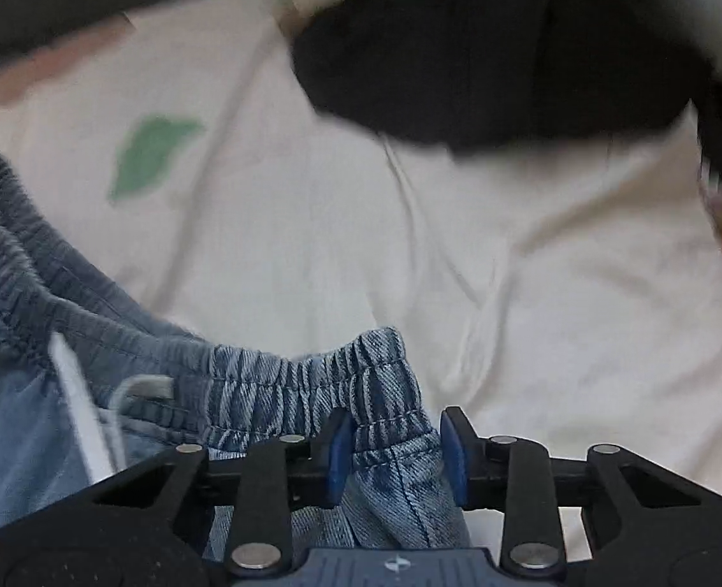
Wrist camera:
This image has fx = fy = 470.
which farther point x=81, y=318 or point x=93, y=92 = Point x=93, y=92.
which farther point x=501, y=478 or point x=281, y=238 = Point x=281, y=238.
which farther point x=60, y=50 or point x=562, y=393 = Point x=60, y=50.
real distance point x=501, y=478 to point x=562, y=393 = 12 centimetres.
